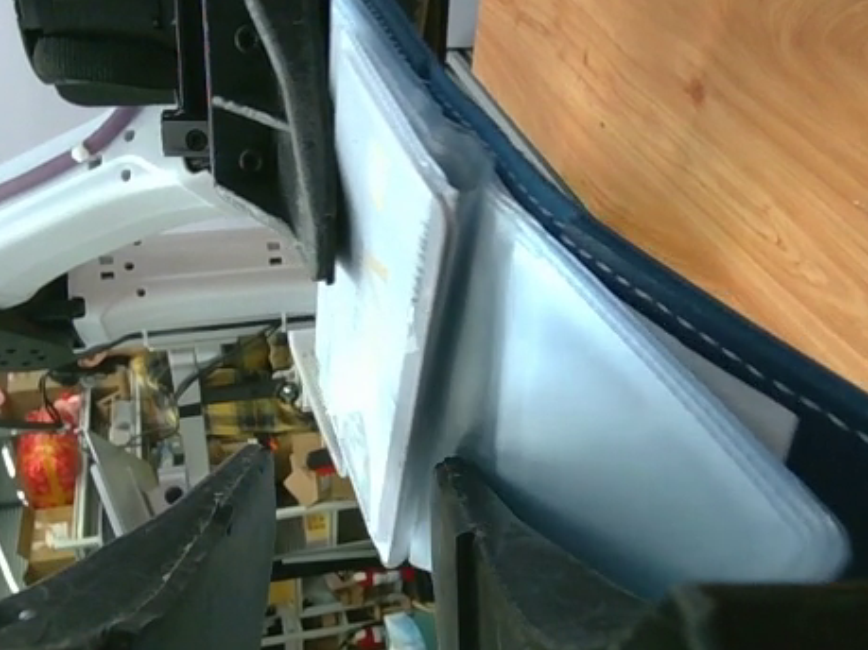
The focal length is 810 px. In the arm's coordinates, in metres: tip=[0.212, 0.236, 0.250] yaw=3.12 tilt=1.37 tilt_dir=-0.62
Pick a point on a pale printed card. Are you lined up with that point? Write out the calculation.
Pale printed card: at (381, 295)
Spot straight below the gripper: (407, 457)
Error right in the image: about -0.012 m
Error up in the image: about 0.028 m
Image right, in the arm's axes = (cos(yaw), sin(yaw)) = (cos(3.12), sin(3.12)) = (-1.000, 0.022)
Image up, in the arm's axes = (-sin(yaw), cos(yaw)) = (-0.022, -1.000)
Move = error right * image right + error up * image up = -0.012 * (-1.000, 0.022) + 0.028 * (-0.022, -1.000) = (0.011, -0.028) m
Target = tip + move = (0.212, 0.236) + (0.011, -0.028) = (0.223, 0.208) m
Distance to move = sqrt(0.011^2 + (-0.028)^2) = 0.030 m
Lined up (within 0.02 m)? 0.030 >= 0.02, so no
